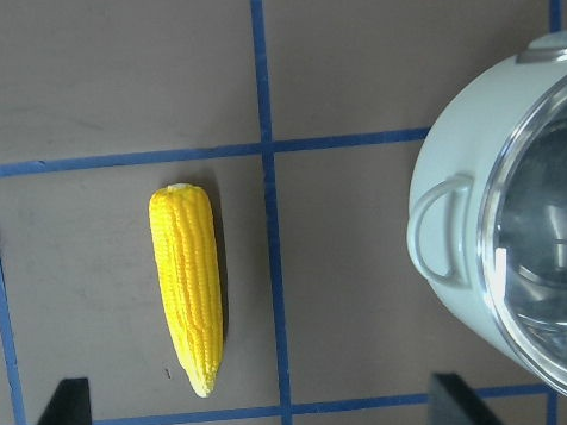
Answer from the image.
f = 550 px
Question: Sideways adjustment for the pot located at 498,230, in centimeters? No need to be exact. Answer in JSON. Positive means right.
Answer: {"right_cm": 16}

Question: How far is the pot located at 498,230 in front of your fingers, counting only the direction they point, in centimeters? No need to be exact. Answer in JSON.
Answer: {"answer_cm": 18}

